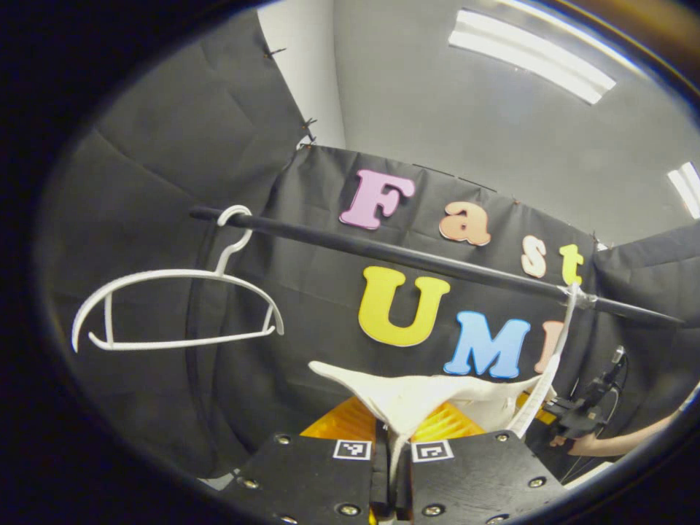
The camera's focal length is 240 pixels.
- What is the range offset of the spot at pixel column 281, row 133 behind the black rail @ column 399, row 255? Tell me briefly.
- About 73.0 centimetres.
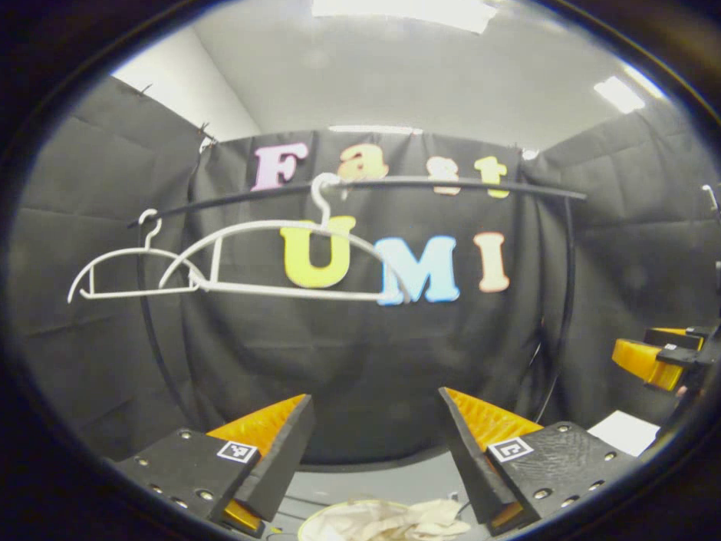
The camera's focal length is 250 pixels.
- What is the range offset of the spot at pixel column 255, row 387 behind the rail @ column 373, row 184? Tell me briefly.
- About 61.8 centimetres.
